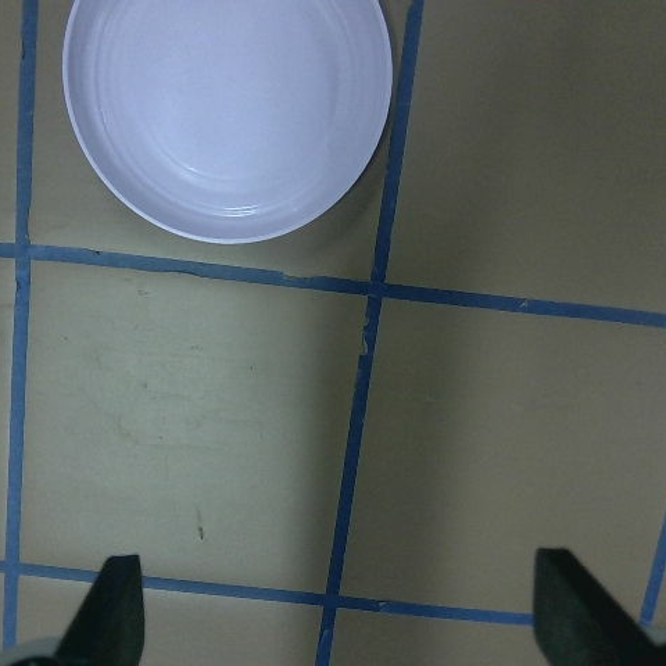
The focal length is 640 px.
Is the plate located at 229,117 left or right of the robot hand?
left
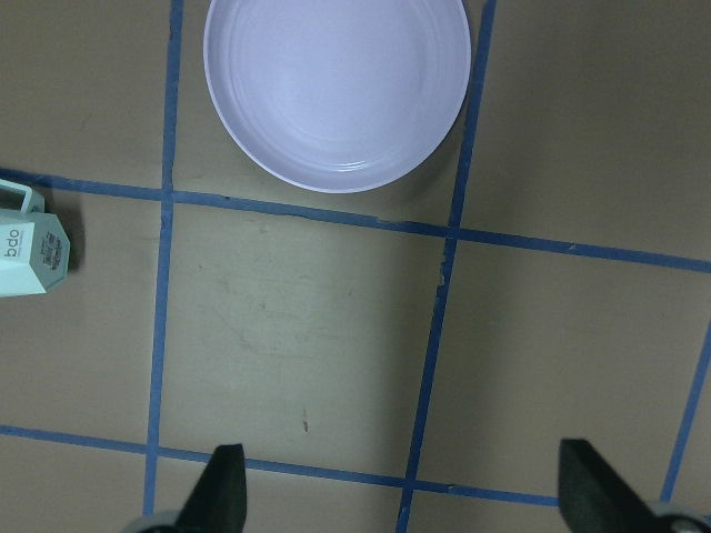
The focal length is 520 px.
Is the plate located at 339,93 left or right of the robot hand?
left
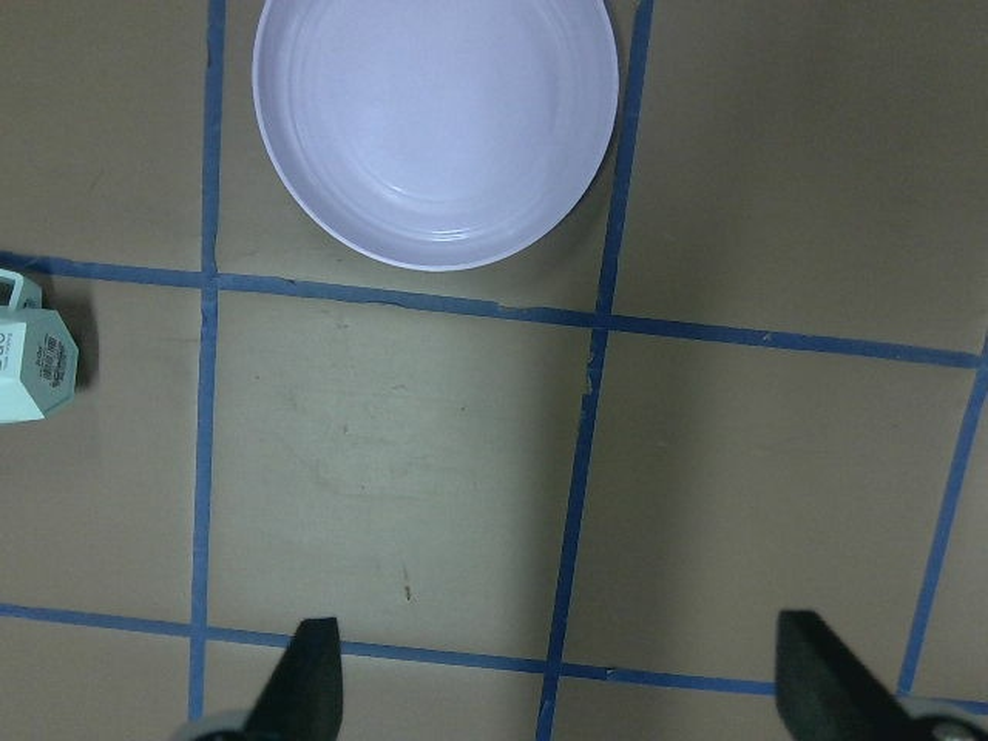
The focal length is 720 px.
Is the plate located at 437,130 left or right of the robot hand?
left
